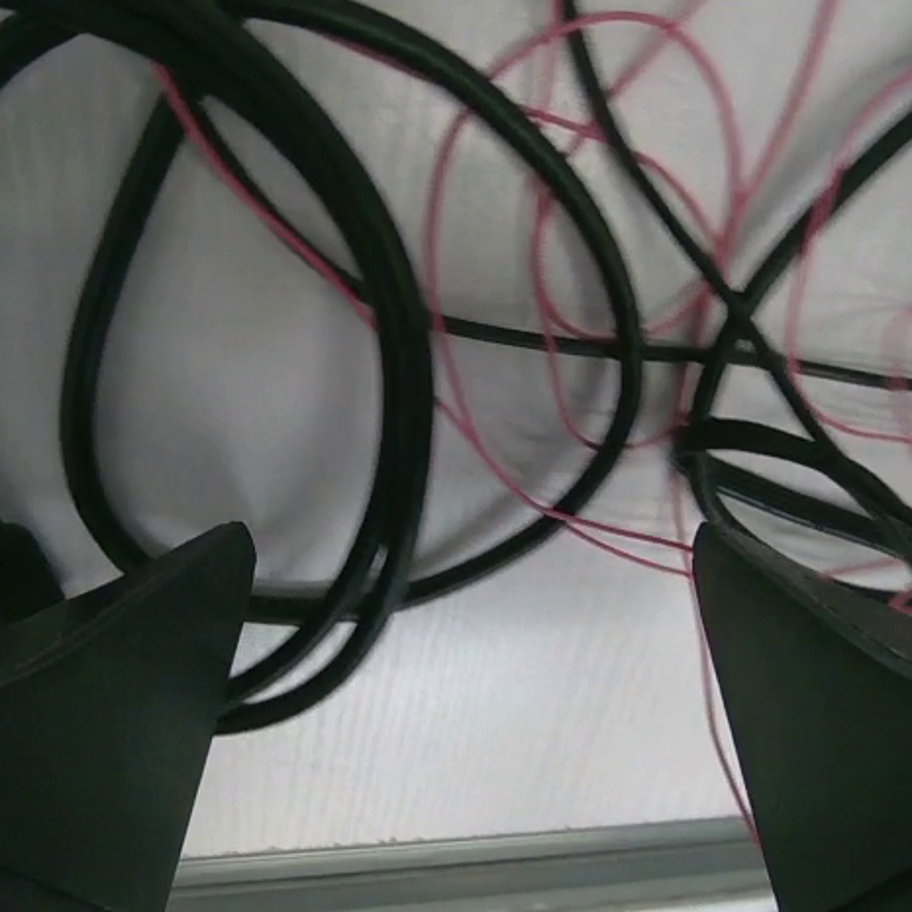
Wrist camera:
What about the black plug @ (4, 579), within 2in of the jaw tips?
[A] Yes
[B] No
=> B
